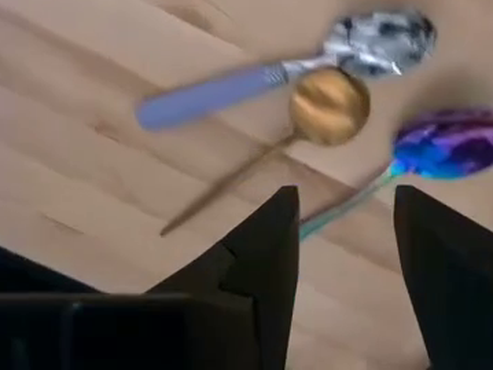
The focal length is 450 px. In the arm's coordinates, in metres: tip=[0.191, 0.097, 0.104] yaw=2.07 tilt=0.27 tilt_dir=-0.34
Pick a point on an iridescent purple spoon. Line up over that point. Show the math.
Iridescent purple spoon: pixel (453, 142)
Where the gripper would land: (383, 45)
Gap right in the picture: about 0.036 m
Gap up in the picture: about -0.041 m
Picture right, in the arm's axes = (cos(yaw), sin(yaw)) = (cos(2.07), sin(2.07)) = (-0.479, 0.878)
Picture up, in the arm's axes = (-sin(yaw), cos(yaw)) = (-0.878, -0.479)
Move = gap right * picture right + gap up * picture up = 0.036 * (-0.479, 0.878) + (-0.041) * (-0.878, -0.479) = (0.019, 0.051) m
Target = tip + move = (0.191, 0.097) + (0.019, 0.051) = (0.210, 0.148) m
Length of the move = sqrt(0.019^2 + 0.051^2) = 0.054 m
Already lined up (within 0.02 m)? 0.054 >= 0.02, so no
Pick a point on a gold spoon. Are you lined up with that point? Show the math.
Gold spoon: pixel (328, 96)
Where the gripper would land: (383, 45)
Gap right in the picture: about -0.025 m
Gap up in the picture: about -0.029 m
Picture right, in the arm's axes = (cos(yaw), sin(yaw)) = (cos(2.07), sin(2.07)) = (-0.479, 0.878)
Picture up, in the arm's axes = (-sin(yaw), cos(yaw)) = (-0.878, -0.479)
Move = gap right * picture right + gap up * picture up = -0.025 * (-0.479, 0.878) + (-0.029) * (-0.878, -0.479) = (0.037, -0.008) m
Target = tip + move = (0.191, 0.097) + (0.037, -0.008) = (0.228, 0.089) m
Length of the move = sqrt(0.037^2 + (-0.008)^2) = 0.038 m
Lined up (within 0.02 m)? 0.038 >= 0.02, so no
